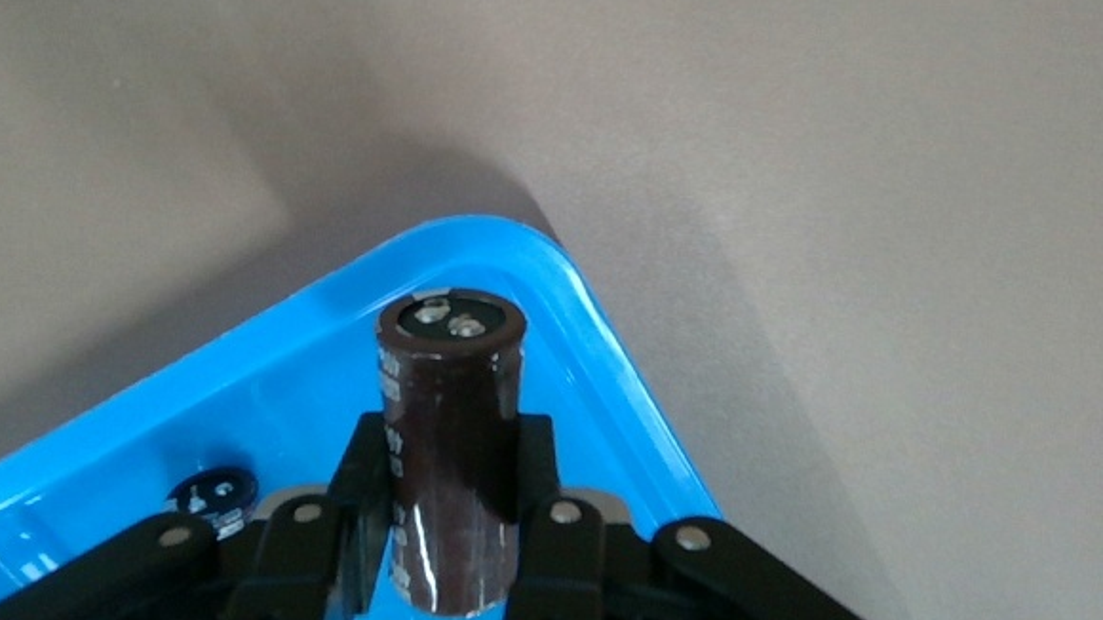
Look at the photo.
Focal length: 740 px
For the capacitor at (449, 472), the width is 2.5 centimetres.
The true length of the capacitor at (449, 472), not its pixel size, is 6.7 centimetres.
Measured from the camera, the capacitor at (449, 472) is 14.2 centimetres away.
